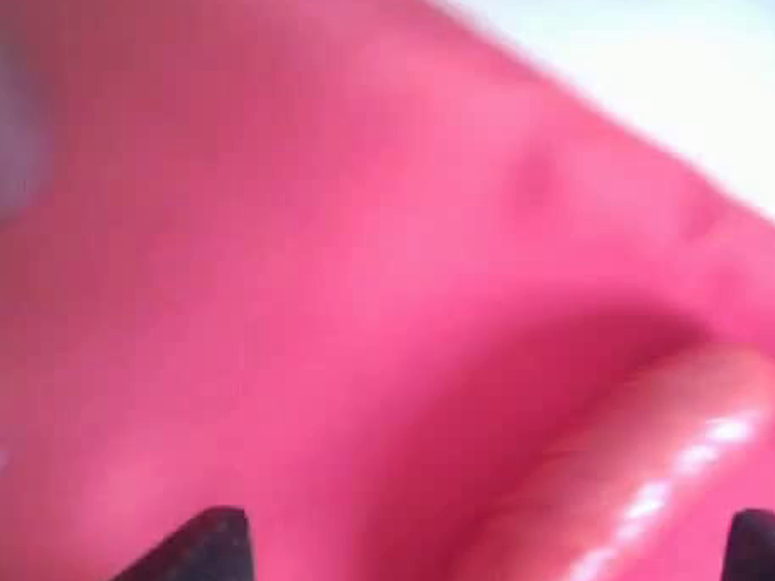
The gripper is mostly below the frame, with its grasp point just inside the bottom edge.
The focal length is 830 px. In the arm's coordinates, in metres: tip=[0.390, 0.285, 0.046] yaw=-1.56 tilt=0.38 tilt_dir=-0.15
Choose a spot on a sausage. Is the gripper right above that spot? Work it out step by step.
Sausage: at (601, 512)
Going straight down, the gripper lands at: (466, 494)
Error right in the image ≈ 0.025 m
Error up in the image ≈ 0.001 m
Image right, in the arm's axes = (cos(yaw), sin(yaw)) = (cos(-1.56), sin(-1.56)) = (0.011, -1.000)
Image up, in the arm's axes = (-sin(yaw), cos(yaw)) = (1.000, 0.011)
Move = error right · image right + error up · image up = 0.025 · (0.011, -1.000) + 0.001 · (1.000, 0.011) = (0.001, -0.025) m
New position = tip + move = (0.390, 0.285) + (0.001, -0.025) = (0.391, 0.260) m
Distance to move = √(0.001² + (-0.025)²) = 0.025 m
Lined up (within 0.02 m)? 0.025 ≥ 0.02, so no
